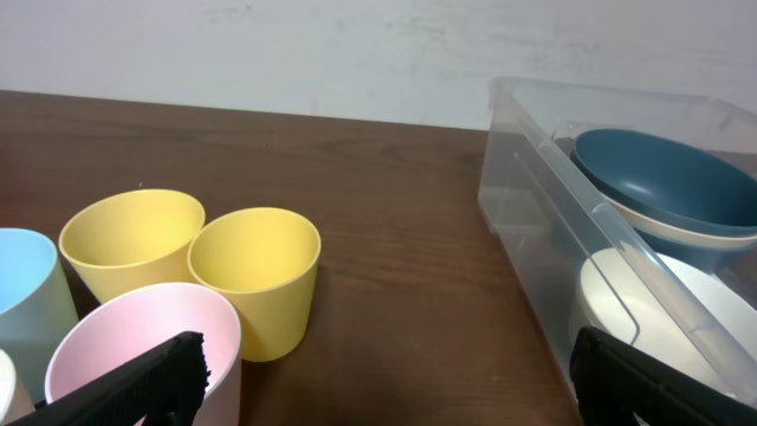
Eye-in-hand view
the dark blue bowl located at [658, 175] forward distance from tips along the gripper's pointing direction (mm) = 313
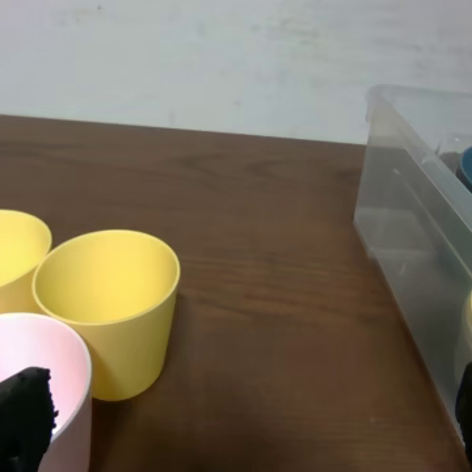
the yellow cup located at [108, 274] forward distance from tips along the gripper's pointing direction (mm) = 164
